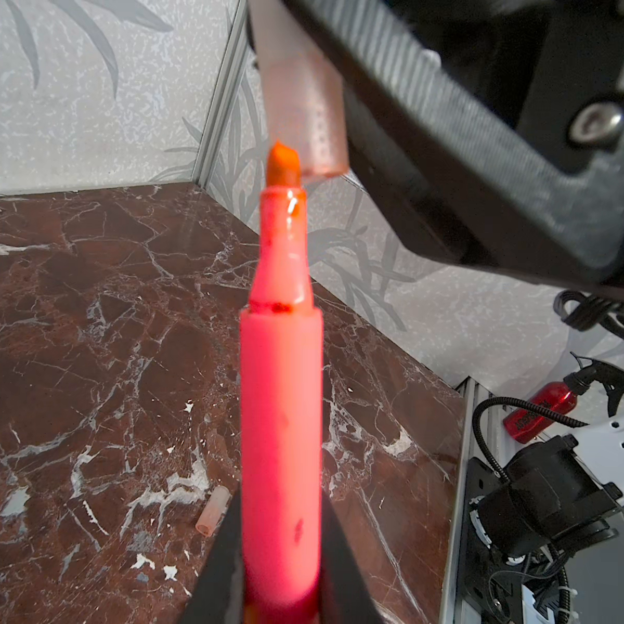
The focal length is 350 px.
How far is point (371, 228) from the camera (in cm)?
70.3
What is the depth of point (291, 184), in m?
0.060
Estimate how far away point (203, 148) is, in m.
0.802
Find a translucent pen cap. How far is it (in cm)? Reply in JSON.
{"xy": [300, 79], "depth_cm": 6.3}
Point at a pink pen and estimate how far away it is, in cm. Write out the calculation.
Location: (280, 319)
Endpoints: (240, 383), (321, 383)
Size in the image = 321 - 240 = 81 px
Real size ~ 1.4 cm
Distance = focal length * real size / size in the image = 350 * 1.4 / 81 = 6.0 cm
